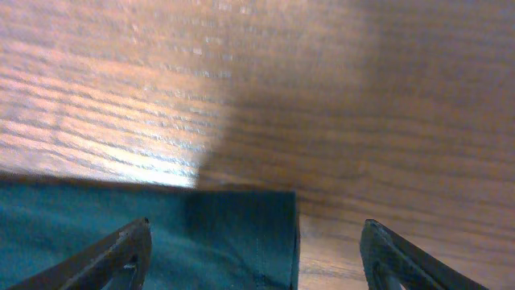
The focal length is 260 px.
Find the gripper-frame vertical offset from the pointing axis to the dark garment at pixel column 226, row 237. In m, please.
Down 0.02 m

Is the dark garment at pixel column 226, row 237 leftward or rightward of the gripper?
Left

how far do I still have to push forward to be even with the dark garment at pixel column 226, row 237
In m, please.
0.02 m

